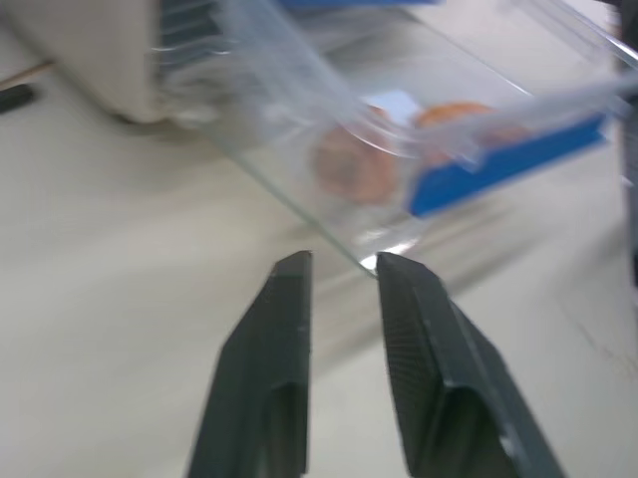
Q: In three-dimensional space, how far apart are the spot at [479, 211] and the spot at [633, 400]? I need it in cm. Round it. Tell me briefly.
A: Straight line: 12 cm.
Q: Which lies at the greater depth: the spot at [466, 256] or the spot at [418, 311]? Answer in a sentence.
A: The farther one is the spot at [466, 256].
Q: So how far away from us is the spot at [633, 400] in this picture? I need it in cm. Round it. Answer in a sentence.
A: It's roughly 19 cm from the lens.
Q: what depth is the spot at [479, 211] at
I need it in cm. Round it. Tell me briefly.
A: Depth: 24 cm.
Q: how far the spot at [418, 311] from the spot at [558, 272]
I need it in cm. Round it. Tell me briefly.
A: Somewhere around 20 cm.
